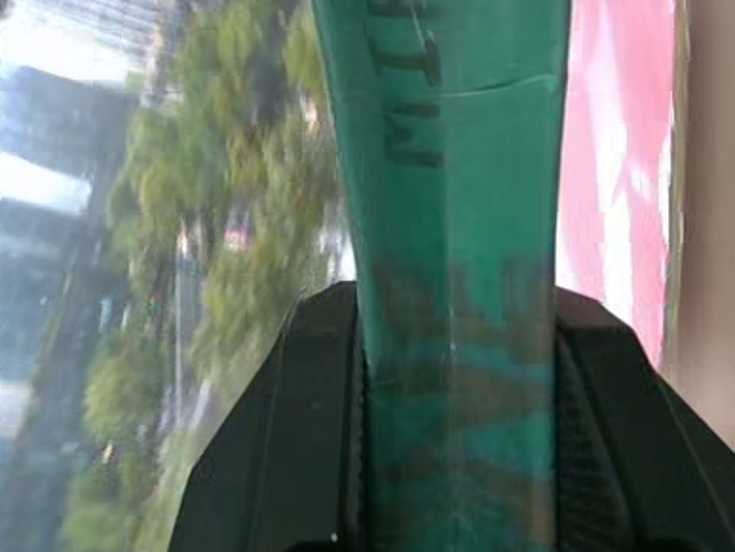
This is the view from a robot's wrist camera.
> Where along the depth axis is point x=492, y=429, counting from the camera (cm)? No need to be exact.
~7 cm
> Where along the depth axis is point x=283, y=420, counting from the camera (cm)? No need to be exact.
~6 cm
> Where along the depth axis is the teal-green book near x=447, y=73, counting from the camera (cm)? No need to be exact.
~7 cm
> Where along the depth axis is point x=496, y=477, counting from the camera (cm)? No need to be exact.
~7 cm
